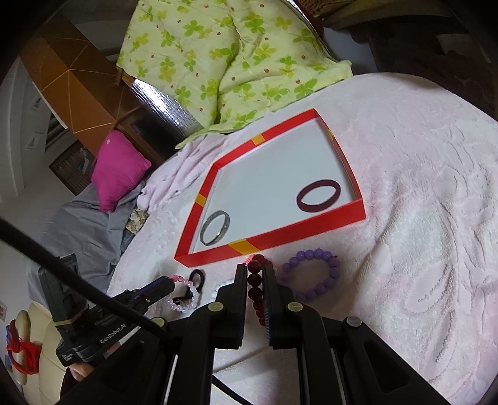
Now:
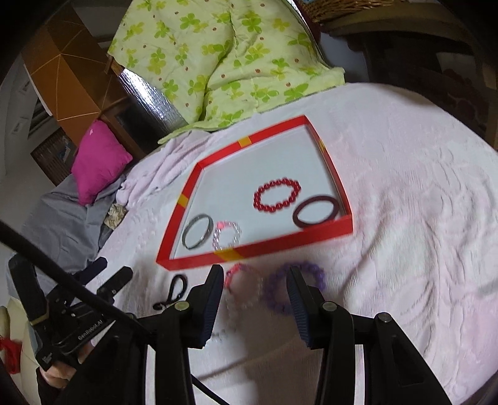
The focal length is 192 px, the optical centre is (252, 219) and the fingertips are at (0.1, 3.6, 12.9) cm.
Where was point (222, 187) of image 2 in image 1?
[238, 184]
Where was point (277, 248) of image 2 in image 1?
[290, 237]
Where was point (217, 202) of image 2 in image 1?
[233, 198]
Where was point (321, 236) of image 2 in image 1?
[333, 223]
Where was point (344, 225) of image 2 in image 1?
[355, 209]
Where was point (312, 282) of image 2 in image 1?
[325, 270]
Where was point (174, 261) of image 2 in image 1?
[192, 257]
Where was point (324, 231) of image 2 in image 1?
[335, 217]
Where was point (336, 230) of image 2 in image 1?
[348, 216]
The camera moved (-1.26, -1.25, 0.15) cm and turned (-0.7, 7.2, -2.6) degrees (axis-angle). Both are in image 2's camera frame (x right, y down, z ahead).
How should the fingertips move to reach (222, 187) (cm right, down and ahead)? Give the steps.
Match in image 1: (238, 184)
Lens distortion: small
With the camera's turn undone = (238, 184) rotated by (0.7, -7.2, 2.6) degrees = (215, 180)
Parallax in x = 215 - 222 = -7 px, too small to triangulate
Estimated depth: about 34.2 cm
Right of the camera: about -5.5 cm
Down from the camera: about -5.8 cm
From the fingertips = (right, down, depth) - fingertips = (-5.5, -5.8, 34.2) - (0.1, 3.6, 12.9) = (-5.6, -9.4, 21.3) cm
Between the fingers? no
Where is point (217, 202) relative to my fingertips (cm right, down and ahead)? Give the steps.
Match in image 1: (233, 198)
Lens distortion: small
With the camera's turn undone = (233, 198) rotated by (0.7, -7.2, 2.6) degrees = (209, 194)
Parallax in x = 209 - 217 = -8 px, too small to triangulate
Estimated depth: about 32.1 cm
Right of the camera: about -6.0 cm
Down from the camera: about -3.0 cm
From the fingertips = (right, down, depth) - fingertips = (-6.0, -3.0, 32.1) - (0.1, 3.6, 12.9) = (-6.1, -6.6, 19.2) cm
Between the fingers? no
